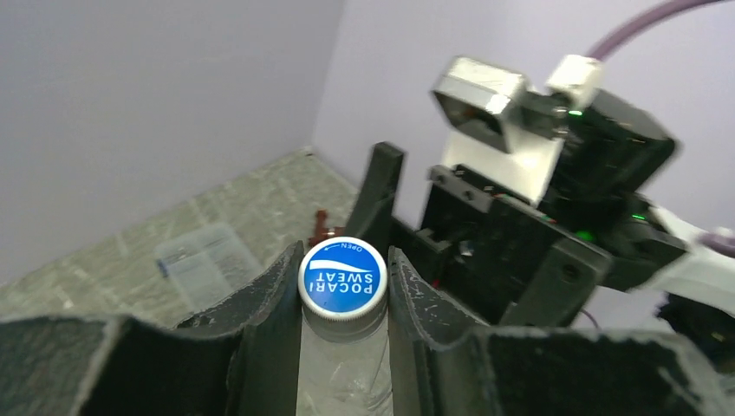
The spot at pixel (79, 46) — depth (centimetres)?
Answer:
46.6 centimetres
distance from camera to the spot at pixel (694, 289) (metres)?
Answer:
0.324 metres
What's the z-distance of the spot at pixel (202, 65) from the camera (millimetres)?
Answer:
622 millimetres
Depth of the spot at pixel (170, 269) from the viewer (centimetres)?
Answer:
62.6 centimetres
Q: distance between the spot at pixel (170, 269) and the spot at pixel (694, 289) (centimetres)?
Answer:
68.8 centimetres
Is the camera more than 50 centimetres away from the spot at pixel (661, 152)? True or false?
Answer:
False
